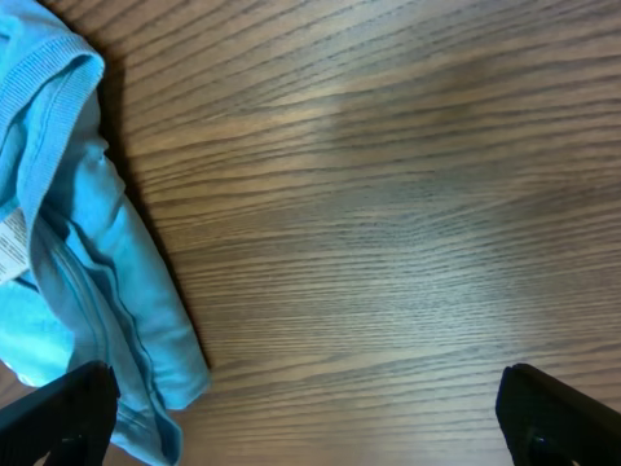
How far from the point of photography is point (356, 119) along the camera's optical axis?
20.6 centimetres

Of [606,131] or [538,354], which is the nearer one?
[606,131]

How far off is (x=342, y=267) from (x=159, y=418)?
0.167 meters

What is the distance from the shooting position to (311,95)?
8.15 inches

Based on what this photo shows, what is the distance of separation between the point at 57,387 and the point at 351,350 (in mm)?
213

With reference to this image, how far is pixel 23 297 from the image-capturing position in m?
0.261

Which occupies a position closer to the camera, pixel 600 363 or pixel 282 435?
pixel 600 363

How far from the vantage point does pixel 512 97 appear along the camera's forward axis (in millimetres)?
185

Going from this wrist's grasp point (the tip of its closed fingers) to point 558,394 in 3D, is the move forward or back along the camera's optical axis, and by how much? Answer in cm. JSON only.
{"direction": "back", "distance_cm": 1.9}

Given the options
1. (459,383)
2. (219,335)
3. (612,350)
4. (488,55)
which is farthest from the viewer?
(219,335)

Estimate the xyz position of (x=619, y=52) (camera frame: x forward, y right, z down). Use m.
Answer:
(0.169, 0.125, -0.073)

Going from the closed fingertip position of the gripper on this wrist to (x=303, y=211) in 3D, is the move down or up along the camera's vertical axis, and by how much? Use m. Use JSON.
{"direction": "up", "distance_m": 0.046}

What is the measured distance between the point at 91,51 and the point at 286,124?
10.2 cm

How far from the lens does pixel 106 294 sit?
0.815 feet

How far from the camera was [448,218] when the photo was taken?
8.52 inches

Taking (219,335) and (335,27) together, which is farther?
(219,335)

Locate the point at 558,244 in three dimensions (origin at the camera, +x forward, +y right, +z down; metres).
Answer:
(0.208, 0.123, 0.005)

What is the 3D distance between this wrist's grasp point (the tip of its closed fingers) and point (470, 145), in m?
0.149

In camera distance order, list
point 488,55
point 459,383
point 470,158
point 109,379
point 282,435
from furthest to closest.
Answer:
point 282,435
point 459,383
point 470,158
point 488,55
point 109,379

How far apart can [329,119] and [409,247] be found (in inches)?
3.18

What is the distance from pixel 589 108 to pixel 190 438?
36.3 centimetres

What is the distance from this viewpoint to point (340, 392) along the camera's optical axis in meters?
0.288

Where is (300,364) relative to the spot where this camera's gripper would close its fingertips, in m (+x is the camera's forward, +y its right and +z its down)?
(0.191, -0.006, 0.055)

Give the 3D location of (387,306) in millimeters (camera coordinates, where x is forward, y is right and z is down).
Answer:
(249, 45, 43)

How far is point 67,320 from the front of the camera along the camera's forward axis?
23.5 centimetres

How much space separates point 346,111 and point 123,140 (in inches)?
5.24

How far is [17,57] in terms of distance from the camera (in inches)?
7.66
